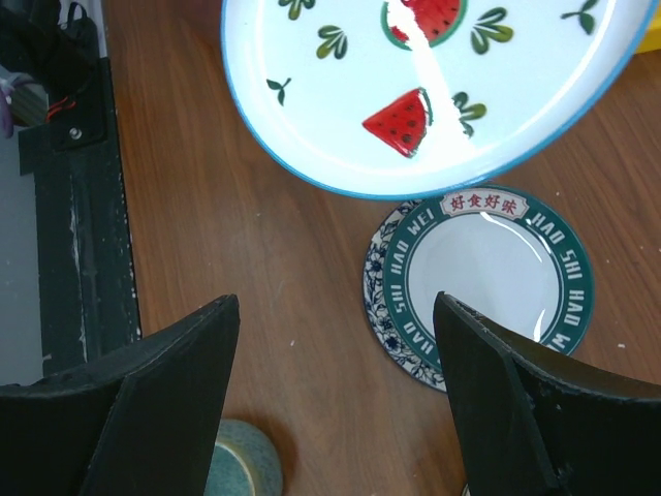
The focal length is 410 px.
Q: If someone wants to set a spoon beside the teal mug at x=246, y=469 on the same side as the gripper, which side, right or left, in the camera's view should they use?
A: Right
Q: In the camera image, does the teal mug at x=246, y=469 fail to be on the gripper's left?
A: No
